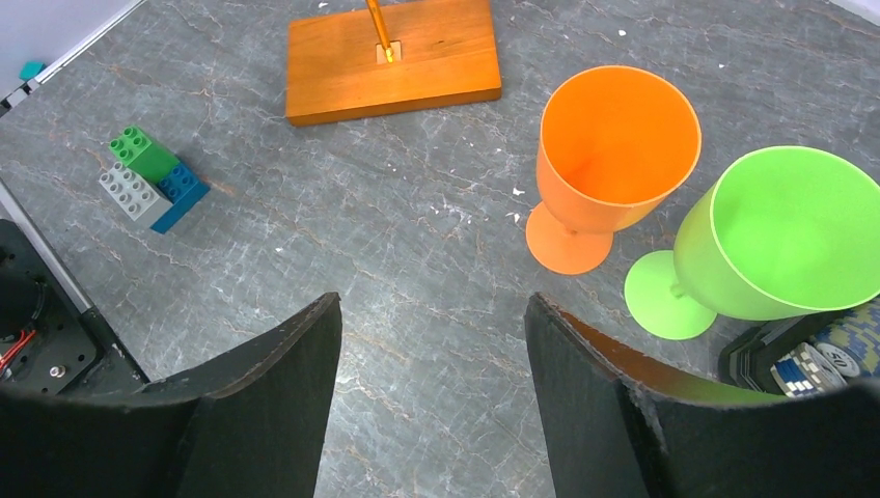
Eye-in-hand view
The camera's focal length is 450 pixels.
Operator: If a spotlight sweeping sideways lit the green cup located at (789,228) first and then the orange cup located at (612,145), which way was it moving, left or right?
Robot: left
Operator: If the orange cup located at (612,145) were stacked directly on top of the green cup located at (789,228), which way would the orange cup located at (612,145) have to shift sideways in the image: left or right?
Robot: right
